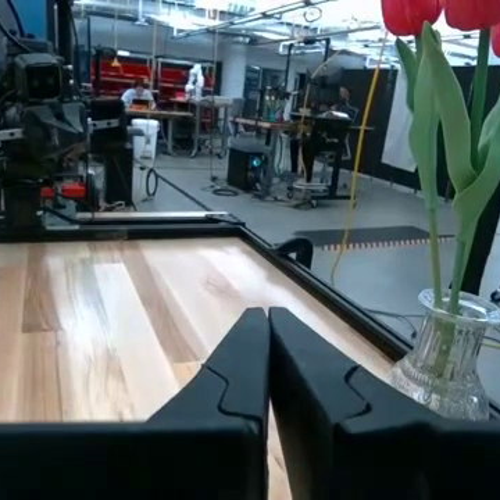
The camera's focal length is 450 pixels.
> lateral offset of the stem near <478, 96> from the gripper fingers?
0.107 meters right.
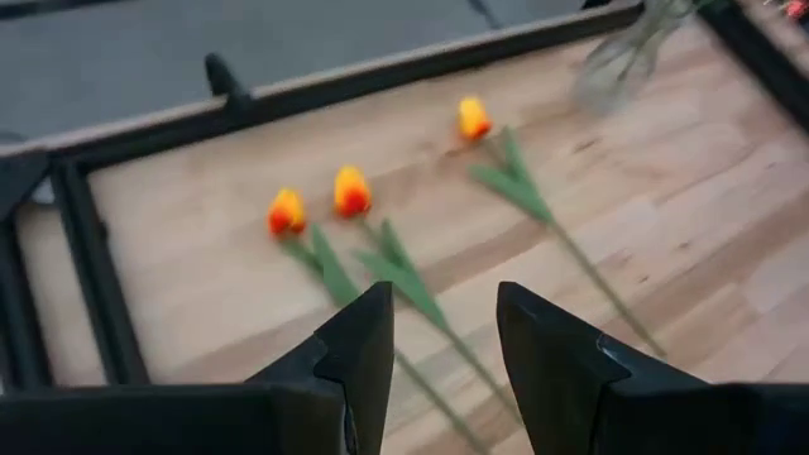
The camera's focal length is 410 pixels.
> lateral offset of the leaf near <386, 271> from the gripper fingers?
0.031 meters left.
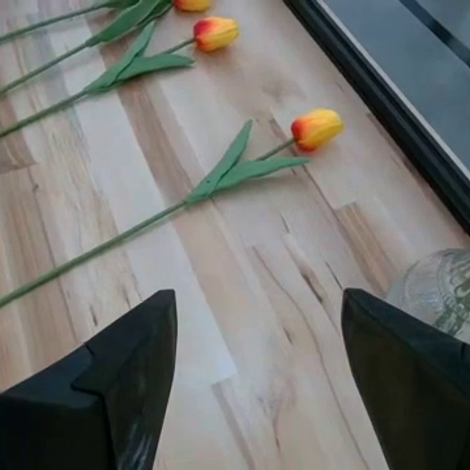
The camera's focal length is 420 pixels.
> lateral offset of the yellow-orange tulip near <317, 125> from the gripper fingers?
0.073 meters right.
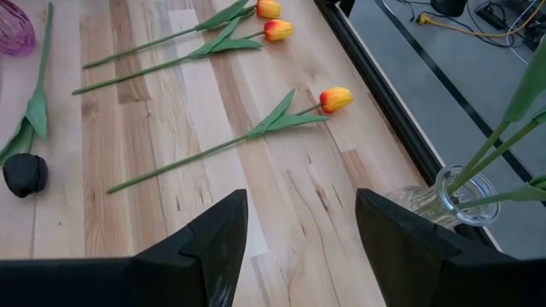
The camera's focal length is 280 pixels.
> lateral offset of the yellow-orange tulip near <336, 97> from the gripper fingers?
0.070 meters right.
